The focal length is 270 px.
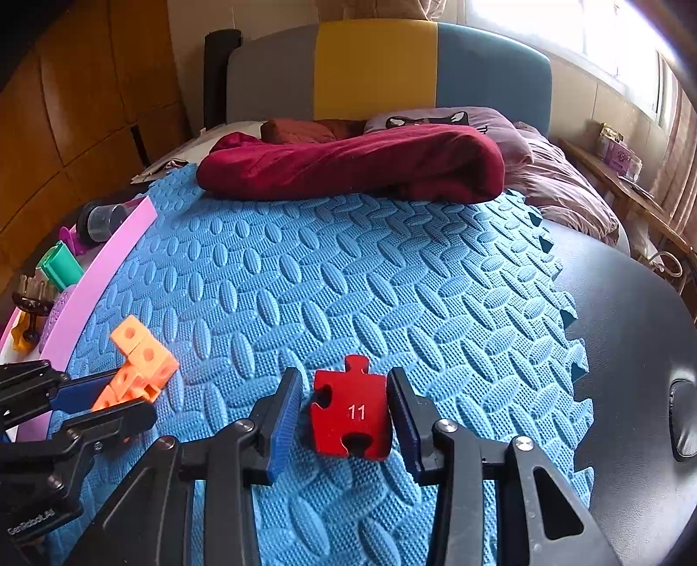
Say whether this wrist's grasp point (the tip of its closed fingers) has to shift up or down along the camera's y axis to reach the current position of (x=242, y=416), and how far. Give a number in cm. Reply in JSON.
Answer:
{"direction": "down", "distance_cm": 1.9}

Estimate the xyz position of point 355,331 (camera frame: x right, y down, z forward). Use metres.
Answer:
(0.007, 0.016, 0.147)

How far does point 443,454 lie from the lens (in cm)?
6.8

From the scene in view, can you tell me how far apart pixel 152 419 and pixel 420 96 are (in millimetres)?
877

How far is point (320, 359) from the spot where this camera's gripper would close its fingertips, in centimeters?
1.6

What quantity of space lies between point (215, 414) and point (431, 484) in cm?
10.5

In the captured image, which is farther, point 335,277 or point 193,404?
point 335,277

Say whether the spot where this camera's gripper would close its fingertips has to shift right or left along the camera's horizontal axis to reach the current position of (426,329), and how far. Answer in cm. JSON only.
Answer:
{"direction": "right", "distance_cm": 4.6}

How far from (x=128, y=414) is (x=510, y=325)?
218 mm

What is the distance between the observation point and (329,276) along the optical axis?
0.568ft

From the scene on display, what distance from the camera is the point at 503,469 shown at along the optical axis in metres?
0.061

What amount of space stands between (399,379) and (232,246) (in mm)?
166

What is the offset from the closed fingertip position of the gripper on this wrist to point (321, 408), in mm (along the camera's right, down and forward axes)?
(-10, 7, -24)

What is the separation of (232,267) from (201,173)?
13.8 cm

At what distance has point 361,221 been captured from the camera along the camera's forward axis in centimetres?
21.2

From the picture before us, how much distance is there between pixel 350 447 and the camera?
0.099m

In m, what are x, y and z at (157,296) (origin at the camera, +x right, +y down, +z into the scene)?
(-0.141, -0.005, 0.169)

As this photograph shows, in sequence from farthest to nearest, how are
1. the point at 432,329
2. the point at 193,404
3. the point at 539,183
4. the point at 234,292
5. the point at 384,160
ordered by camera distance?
the point at 539,183 → the point at 384,160 → the point at 234,292 → the point at 432,329 → the point at 193,404

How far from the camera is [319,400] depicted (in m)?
0.110

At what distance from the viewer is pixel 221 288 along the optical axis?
0.558ft

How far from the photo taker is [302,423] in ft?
0.376

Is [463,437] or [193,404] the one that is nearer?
[463,437]

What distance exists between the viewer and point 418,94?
577mm

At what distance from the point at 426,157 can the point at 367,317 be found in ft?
0.466

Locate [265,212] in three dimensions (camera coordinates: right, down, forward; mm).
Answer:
(-71, -84, 230)

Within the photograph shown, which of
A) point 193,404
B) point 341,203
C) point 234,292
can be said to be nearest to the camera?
point 193,404

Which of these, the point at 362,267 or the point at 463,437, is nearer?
the point at 463,437
